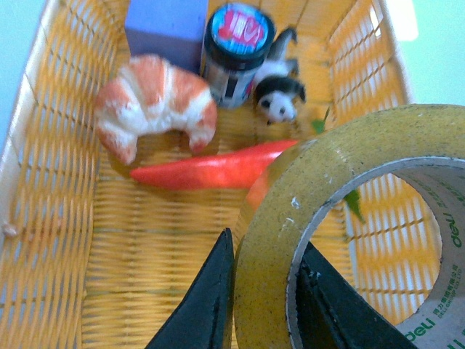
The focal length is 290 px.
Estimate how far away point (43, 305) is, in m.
0.192
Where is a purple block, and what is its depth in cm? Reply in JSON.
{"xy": [163, 25], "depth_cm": 23.0}
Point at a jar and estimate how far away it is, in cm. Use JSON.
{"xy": [234, 43], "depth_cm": 21.4}
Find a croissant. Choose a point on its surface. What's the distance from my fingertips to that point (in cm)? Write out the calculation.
Where the fingertips would meet: pixel (257, 239), depth ≈ 10.2 cm
Croissant: pixel (156, 102), depth ≈ 22.0 cm
Forward = object depth - fingertip depth = 22.0 - 10.2 = 11.8 cm
Right of the fingertips ≈ -6.6 cm
Down from the fingertips ≈ -7.9 cm
Total distance = √(forward² + right² + down²) = √(11.8² + (-6.6)² + (-7.9)²) = 15.7 cm
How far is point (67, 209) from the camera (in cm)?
21.8
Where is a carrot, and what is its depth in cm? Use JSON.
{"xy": [211, 167], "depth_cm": 23.6}
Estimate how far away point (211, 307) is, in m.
0.064
